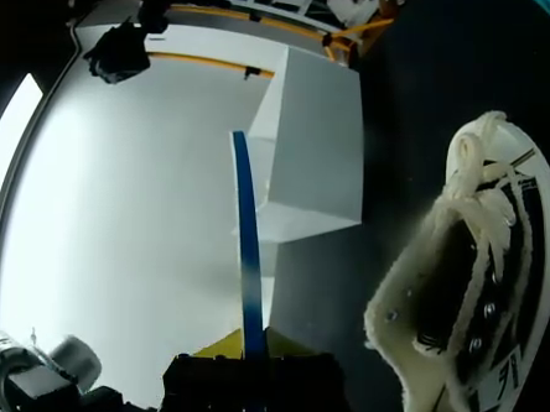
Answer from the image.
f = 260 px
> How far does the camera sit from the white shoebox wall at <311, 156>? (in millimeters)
357 millimeters.
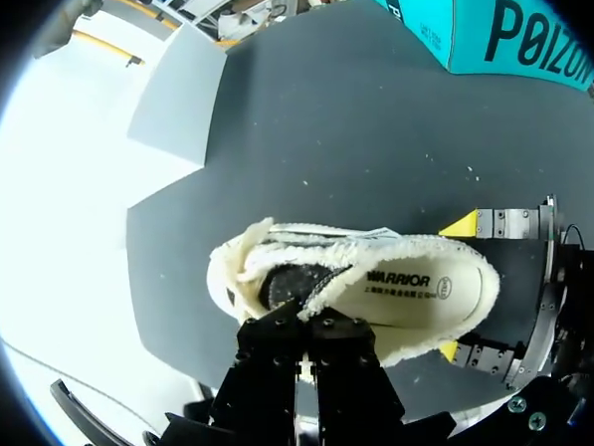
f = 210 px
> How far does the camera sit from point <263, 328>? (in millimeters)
82 millimeters.
